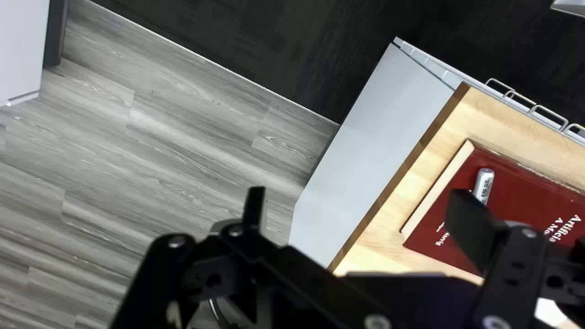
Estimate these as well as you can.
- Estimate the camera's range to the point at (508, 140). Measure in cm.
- Looks like 49.8 centimeters.
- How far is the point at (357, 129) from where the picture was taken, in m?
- 1.082 meters or so.
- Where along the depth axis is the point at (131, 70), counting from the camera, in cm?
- It's about 141.8 centimeters away.
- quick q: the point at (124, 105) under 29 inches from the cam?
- no
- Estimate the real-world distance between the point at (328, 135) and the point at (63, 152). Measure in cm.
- Around 128.8 centimeters.
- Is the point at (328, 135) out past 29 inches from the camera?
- yes
